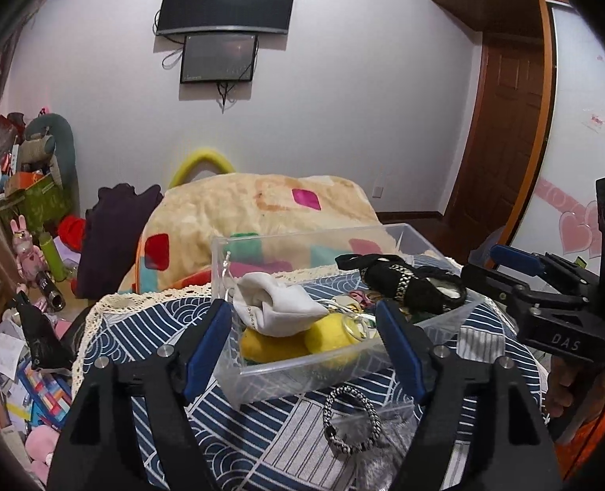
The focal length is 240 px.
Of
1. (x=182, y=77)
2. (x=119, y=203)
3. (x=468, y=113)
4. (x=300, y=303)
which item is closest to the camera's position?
(x=300, y=303)

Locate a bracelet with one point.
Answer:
[352, 419]

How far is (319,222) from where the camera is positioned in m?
0.649

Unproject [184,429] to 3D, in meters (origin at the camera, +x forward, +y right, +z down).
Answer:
(0.044, -0.031, 0.049)

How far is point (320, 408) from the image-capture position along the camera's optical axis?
0.176 m

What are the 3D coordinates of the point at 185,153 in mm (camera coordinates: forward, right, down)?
(1232, -689, -536)

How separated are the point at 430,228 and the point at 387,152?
2.888ft

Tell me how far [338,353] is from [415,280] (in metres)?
0.102

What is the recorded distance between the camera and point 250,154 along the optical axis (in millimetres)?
1374

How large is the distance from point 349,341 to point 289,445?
0.340ft

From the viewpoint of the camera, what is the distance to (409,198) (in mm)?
1997

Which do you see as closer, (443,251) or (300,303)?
(300,303)

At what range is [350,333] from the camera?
18.0 cm

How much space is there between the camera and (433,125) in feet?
5.312

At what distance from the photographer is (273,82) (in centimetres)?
115.3

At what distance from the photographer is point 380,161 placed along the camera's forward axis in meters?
1.683

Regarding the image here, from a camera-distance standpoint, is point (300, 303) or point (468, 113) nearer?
point (300, 303)

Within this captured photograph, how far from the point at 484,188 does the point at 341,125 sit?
4.498 ft
